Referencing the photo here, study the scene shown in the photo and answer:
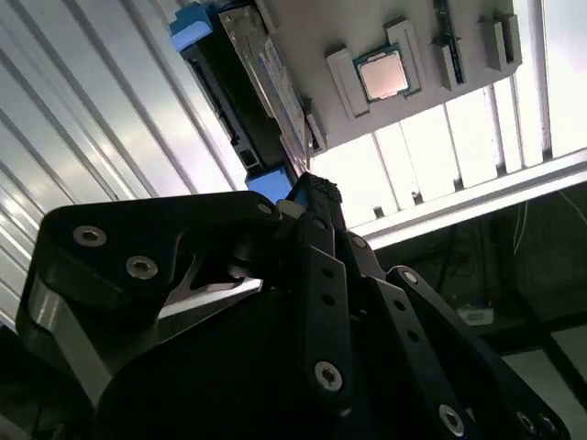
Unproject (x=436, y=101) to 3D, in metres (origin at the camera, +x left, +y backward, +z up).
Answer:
(-0.119, -0.300, 0.097)

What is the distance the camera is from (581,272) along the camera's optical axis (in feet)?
4.627

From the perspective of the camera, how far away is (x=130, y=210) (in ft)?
0.279

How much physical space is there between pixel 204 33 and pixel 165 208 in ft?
0.272

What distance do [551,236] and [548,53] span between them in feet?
4.256

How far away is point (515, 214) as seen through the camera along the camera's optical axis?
4.206ft

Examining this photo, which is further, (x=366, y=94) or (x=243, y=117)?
(x=366, y=94)

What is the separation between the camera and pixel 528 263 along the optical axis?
4.569 feet

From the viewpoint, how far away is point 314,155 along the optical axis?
29.5cm

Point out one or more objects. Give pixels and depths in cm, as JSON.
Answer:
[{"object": "disk", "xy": [237, 87], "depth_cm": 15.6}]

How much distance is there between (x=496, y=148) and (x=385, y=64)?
0.139 metres

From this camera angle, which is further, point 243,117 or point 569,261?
point 569,261

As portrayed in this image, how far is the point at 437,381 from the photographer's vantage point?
73 millimetres

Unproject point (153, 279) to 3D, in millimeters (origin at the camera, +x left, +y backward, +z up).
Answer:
(27, -72, -12)

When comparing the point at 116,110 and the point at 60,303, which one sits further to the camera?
the point at 116,110

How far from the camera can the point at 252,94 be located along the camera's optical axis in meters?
0.158

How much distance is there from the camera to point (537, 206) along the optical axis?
1.265m

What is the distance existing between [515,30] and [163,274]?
0.958ft
